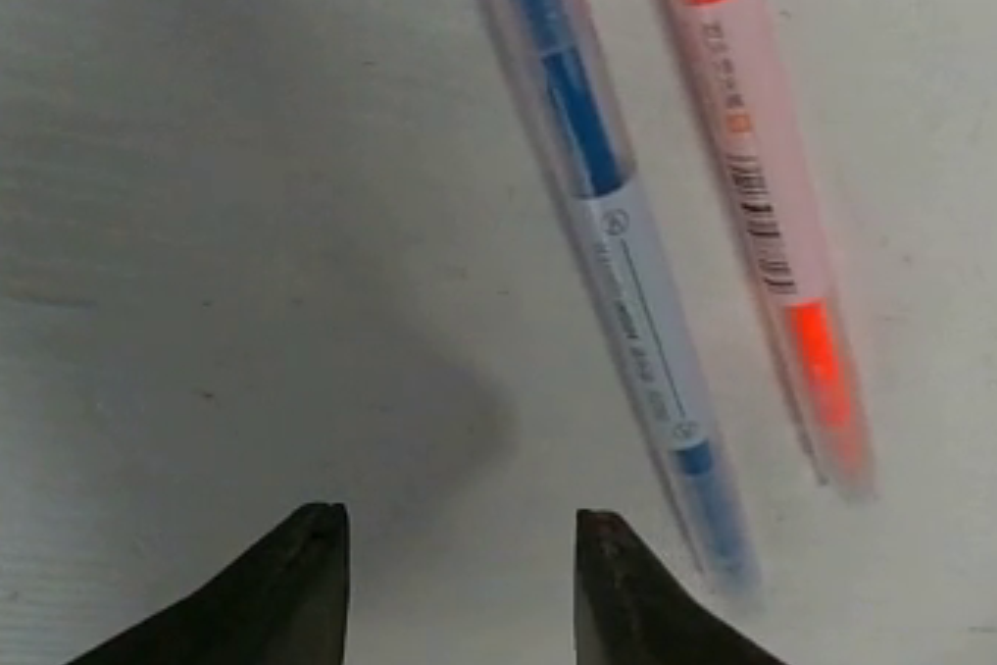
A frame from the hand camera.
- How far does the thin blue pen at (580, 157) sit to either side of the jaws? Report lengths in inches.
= right by 0.6
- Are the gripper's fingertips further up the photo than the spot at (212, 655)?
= yes
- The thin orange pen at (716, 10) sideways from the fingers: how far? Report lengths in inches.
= right by 1.2
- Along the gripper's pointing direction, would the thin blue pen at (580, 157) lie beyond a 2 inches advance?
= no
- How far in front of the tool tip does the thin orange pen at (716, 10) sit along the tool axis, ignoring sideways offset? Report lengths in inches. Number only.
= 1.4
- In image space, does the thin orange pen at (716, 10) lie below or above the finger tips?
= above
